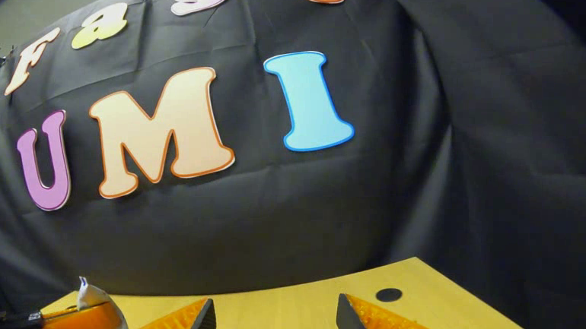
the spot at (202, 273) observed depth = 507 millimetres
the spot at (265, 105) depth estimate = 561 millimetres
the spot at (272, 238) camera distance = 525 millimetres
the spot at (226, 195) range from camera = 527 millimetres
